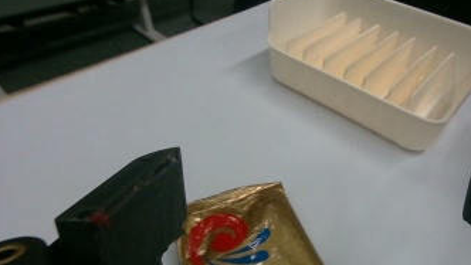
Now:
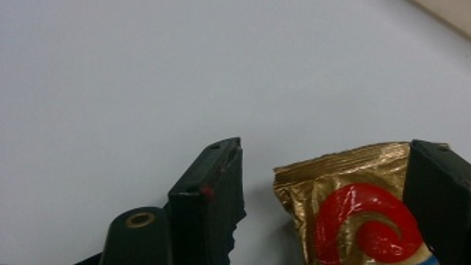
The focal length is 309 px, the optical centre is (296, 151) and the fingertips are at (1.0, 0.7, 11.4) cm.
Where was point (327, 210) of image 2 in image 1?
[195, 231]
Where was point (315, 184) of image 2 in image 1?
[190, 218]
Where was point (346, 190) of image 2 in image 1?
[208, 219]
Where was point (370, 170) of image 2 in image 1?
[226, 205]
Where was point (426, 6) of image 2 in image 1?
[295, 88]
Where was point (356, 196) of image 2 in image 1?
[213, 221]
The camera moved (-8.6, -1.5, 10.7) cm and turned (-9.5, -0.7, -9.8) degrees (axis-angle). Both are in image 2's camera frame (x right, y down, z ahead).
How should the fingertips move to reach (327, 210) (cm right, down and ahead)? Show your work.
Same point in image 1: (195, 231)
Lens distortion: small
Corrected for the turn = (195, 231) rotated by (9.5, 0.7, 9.8) degrees = (194, 161)
Parallax in x = 194 - 327 = -133 px
Pixels from centre = 194 - 296 = -102 px
Depth = (focal length · move right - pixels from centre · move ahead) / parallax = (309 · (-8.6) - (-102) · 10.7) / (-133) = (-2657.4 - (-1091.4)) / (-133) = -1566 / (-133) = 11.8 cm
Right of the camera = (x - centre x) · depth / focal length = (327 - 296) · 11.8 / 309 = 1.2 cm
Down from the camera = (y - centre y) · depth / focal length = (210 - 151) · 11.8 / 309 = 2.3 cm
From the fingertips = (right, down, depth) - fingertips = (1.2, 2.3, 11.8) - (1.0, 0.7, 11.4) = (0.2, 1.6, 0.4) cm
Between the fingers? maybe
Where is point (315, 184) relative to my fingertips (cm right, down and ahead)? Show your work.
Same point in image 1: (190, 218)
Lens distortion: small
Corrected for the turn = (190, 218) rotated by (9.5, 0.7, 9.8) degrees = (191, 148)
Parallax in x = 191 - 315 = -124 px
Pixels from centre = 191 - 296 = -105 px
Depth = (focal length · move right - pixels from centre · move ahead) / parallax = (309 · (-8.6) - (-105) · 10.7) / (-124) = (-2657.4 - (-1123.5)) / (-124) = -1533.9 / (-124) = 12.4 cm
Right of the camera = (x - centre x) · depth / focal length = (315 - 296) · 12.4 / 309 = 0.8 cm
Down from the camera = (y - centre y) · depth / focal length = (184 - 151) · 12.4 / 309 = 1.3 cm
From the fingertips = (right, down, depth) - fingertips = (0.8, 1.3, 12.4) - (1.0, 0.7, 11.4) = (-0.2, 0.6, 1.0) cm
Between the fingers? maybe
